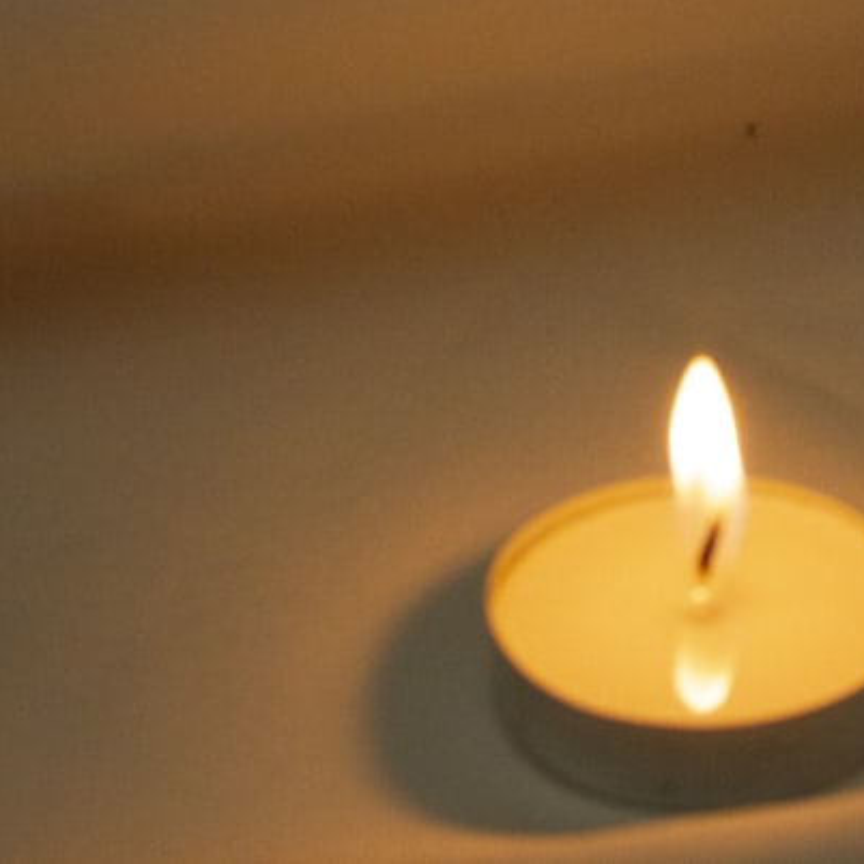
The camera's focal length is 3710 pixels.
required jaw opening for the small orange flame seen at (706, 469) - 7 millimetres
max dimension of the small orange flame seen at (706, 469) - 21 millimetres
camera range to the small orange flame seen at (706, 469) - 355 millimetres
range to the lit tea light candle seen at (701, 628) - 354 millimetres
